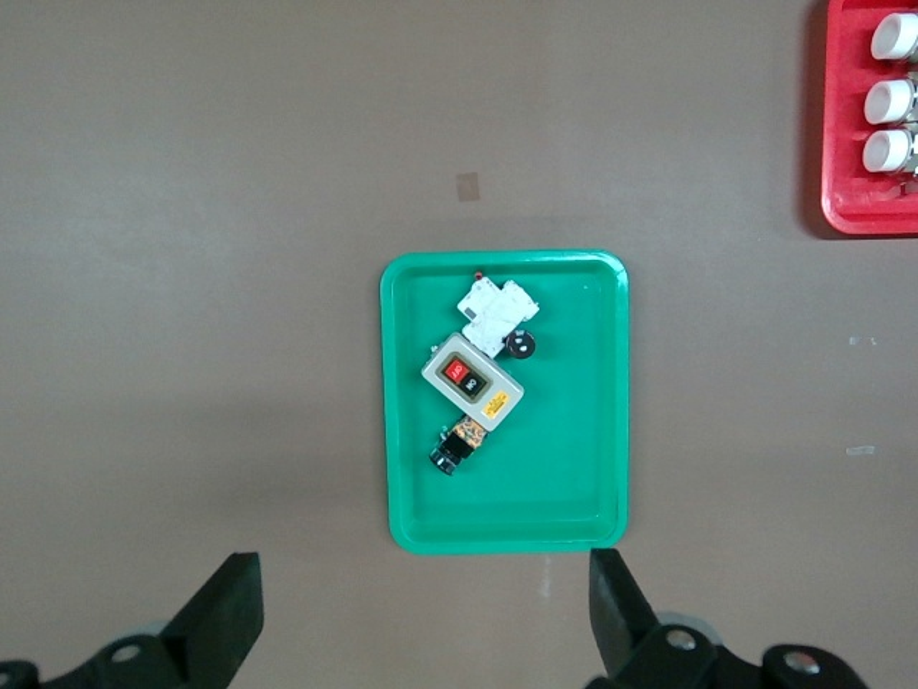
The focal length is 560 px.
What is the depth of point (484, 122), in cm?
59.7
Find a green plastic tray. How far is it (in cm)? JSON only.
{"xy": [542, 488], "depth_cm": 63.4}
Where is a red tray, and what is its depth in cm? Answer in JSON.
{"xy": [865, 201], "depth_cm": 60.1}
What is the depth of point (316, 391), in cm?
62.5
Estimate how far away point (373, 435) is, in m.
0.629
